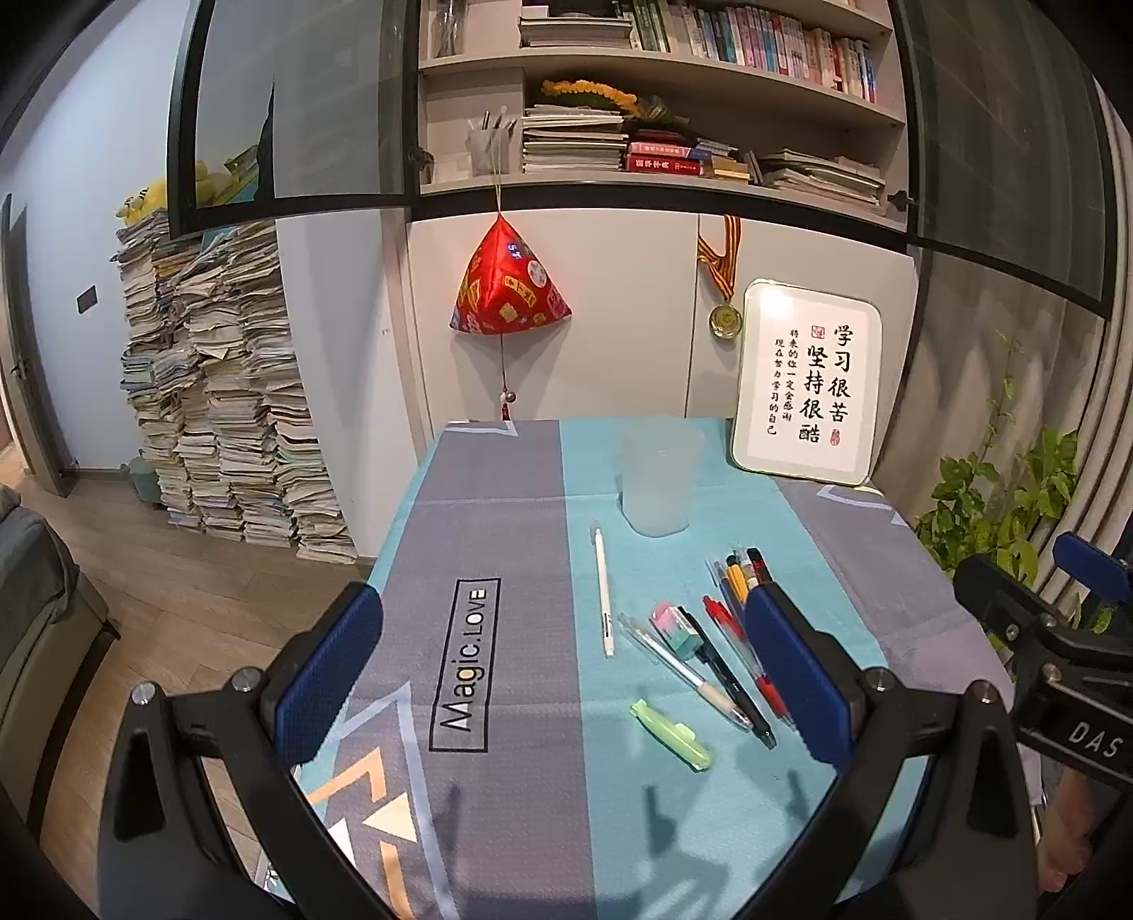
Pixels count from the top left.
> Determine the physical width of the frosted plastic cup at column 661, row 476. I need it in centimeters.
~7.4 centimeters
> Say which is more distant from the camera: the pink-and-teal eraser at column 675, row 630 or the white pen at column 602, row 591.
the white pen
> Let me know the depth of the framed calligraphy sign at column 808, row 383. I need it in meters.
~0.474 meters
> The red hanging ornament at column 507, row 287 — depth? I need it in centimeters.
~59.5 centimeters
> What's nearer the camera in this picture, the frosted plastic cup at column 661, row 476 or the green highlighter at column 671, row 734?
the green highlighter
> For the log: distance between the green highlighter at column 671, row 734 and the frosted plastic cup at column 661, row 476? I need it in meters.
~0.219 meters
